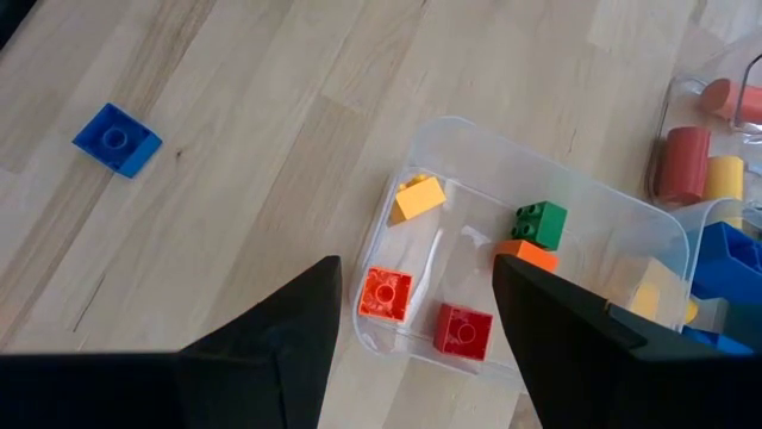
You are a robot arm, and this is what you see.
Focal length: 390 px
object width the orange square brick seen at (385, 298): 31 millimetres.
